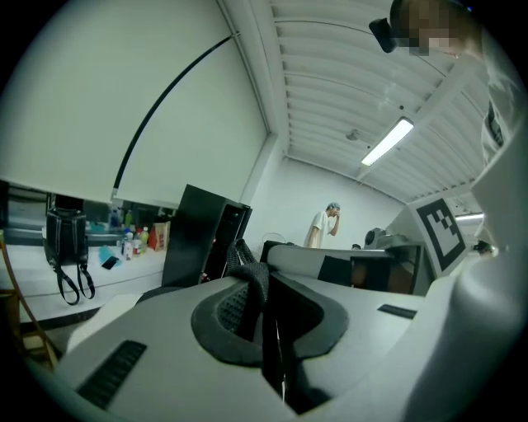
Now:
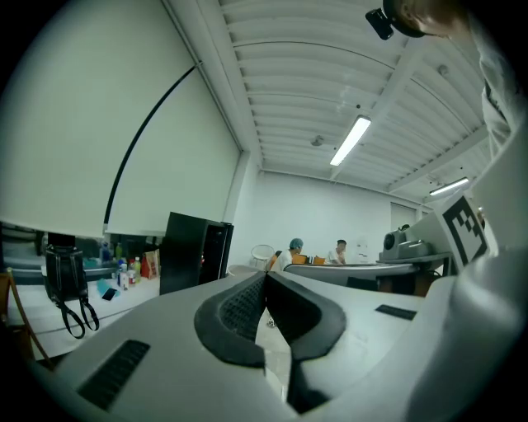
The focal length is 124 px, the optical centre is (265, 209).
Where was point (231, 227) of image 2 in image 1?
[249, 210]
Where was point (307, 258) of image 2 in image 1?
hidden
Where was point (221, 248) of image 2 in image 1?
[235, 230]
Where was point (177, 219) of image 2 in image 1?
[194, 193]
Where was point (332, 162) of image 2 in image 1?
[363, 161]
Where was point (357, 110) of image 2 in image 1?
[400, 111]
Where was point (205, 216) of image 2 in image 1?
[224, 194]
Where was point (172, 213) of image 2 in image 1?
[188, 186]
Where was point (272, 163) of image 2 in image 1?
[299, 151]
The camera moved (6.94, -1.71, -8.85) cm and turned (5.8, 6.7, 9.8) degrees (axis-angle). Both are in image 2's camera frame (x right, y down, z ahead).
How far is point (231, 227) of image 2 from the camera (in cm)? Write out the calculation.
In image 1: (249, 210)
Lens distortion: small
With the camera's turn undone = (249, 210) rotated by (-5.8, -6.7, -9.8) degrees = (235, 227)
Shift in x = 235 - 231 = 4 px, too small to triangulate
Depth by eye ≈ 111.8 cm
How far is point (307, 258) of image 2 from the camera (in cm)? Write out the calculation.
In image 1: hidden, so can't triangulate
Depth by eye ≈ 269.3 cm
